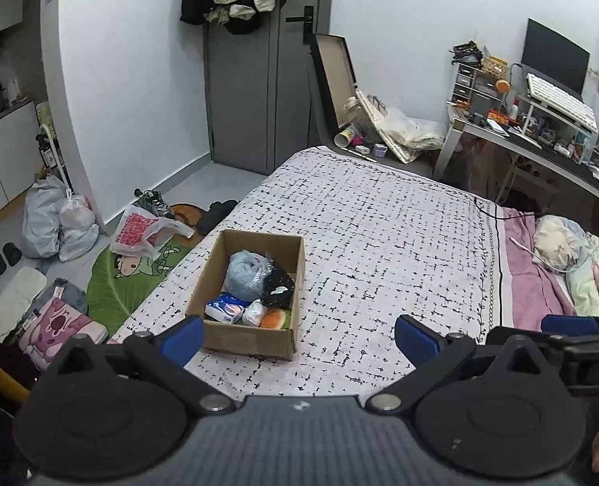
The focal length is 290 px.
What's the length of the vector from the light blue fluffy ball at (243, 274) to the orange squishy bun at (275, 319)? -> 9.4 centimetres
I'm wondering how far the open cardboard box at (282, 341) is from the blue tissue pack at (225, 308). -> 11.7 centimetres
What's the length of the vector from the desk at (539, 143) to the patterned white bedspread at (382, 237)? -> 81.2 centimetres
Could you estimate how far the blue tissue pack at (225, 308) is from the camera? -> 45.0 centimetres
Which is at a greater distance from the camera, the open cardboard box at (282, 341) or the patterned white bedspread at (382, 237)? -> the patterned white bedspread
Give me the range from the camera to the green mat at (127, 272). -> 112.1 centimetres
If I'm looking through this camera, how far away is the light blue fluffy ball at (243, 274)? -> 47.5 centimetres
